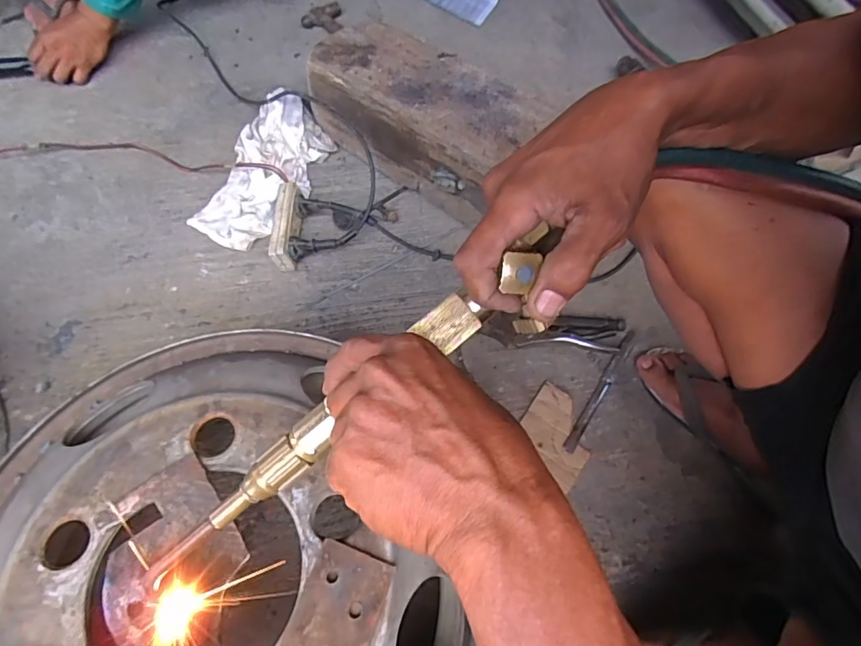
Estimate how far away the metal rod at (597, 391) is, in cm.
65.2
